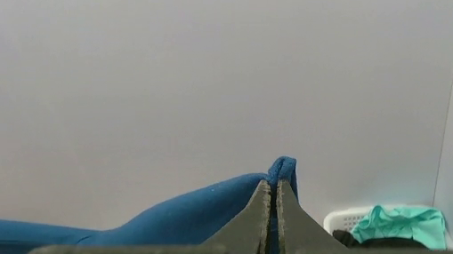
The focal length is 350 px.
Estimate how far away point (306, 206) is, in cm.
84.7
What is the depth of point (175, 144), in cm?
76.5
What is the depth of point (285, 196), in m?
0.120
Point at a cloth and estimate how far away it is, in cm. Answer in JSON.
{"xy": [421, 224], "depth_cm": 78.6}
